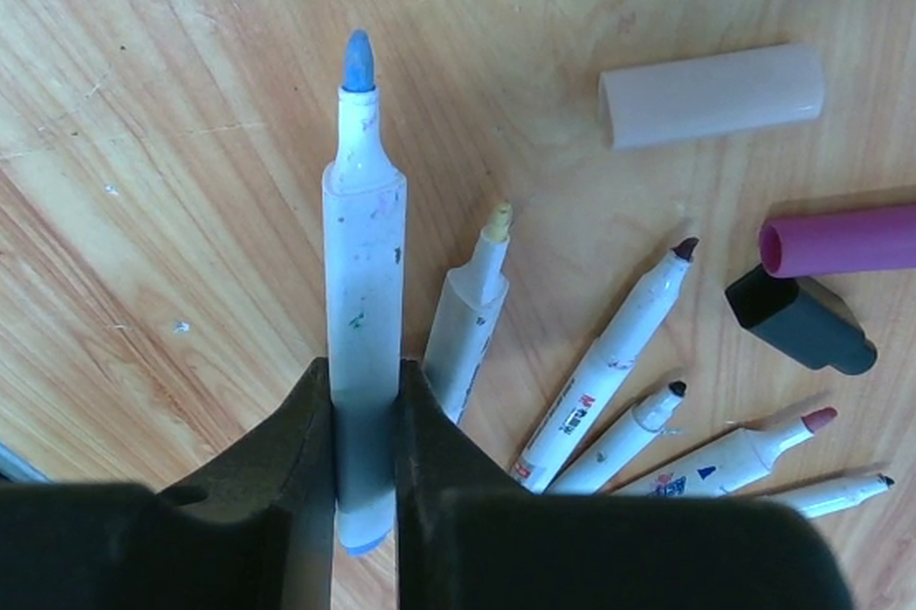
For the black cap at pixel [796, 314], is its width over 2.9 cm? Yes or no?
No
